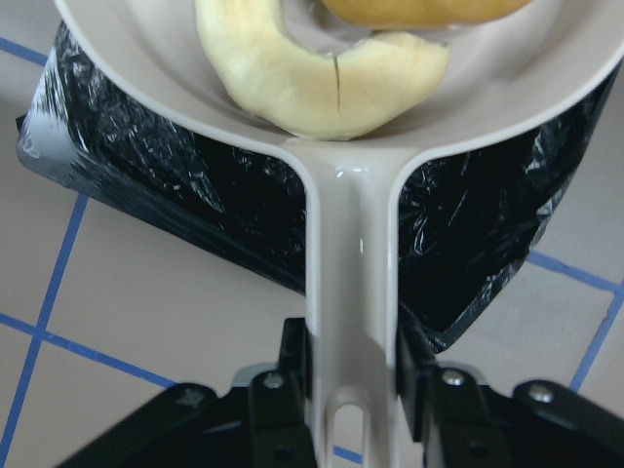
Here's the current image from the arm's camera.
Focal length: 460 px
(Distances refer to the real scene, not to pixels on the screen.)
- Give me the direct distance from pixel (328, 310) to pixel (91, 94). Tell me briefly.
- Straight line: 9.9 in.
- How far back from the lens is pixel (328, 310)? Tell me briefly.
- Roughly 6.0 in.
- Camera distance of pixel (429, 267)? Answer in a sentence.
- It's 11.9 in away.
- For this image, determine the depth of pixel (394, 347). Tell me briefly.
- About 5.9 in.
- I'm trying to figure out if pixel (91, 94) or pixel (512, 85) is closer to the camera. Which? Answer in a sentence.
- It's pixel (512, 85).
